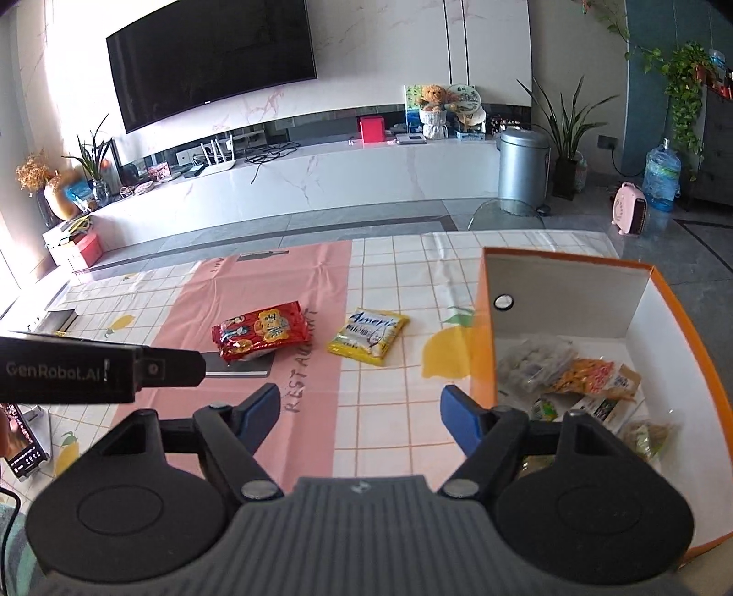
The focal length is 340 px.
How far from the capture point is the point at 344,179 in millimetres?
1668

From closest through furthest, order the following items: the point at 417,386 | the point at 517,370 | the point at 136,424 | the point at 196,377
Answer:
the point at 136,424
the point at 196,377
the point at 517,370
the point at 417,386

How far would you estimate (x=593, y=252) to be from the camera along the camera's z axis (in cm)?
51.6

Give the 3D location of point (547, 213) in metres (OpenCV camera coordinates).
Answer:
(0.940, -0.482, 1.518)

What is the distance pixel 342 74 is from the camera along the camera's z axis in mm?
1514

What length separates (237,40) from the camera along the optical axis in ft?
4.16

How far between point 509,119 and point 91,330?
6.884 feet

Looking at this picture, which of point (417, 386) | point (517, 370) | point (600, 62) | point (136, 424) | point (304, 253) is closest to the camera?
point (136, 424)

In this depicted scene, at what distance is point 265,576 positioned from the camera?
34mm

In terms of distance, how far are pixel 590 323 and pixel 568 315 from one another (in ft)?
0.12

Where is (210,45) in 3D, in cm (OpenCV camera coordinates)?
(-79.1, -137.5, 126.4)

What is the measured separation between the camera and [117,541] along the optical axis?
3.4 centimetres

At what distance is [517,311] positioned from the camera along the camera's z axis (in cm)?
36.4

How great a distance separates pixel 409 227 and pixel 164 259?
4.169 feet

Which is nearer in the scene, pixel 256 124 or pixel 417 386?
pixel 417 386

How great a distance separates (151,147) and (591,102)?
109.16 inches

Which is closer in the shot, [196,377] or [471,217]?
[196,377]

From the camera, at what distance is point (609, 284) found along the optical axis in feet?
1.02

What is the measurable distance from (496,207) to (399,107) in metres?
0.77

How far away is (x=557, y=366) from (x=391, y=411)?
0.578ft

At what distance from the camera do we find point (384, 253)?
1.831 feet

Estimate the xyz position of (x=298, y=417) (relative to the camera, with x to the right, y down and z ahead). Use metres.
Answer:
(-0.065, 0.111, 0.335)

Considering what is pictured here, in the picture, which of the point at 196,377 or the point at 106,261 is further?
the point at 106,261
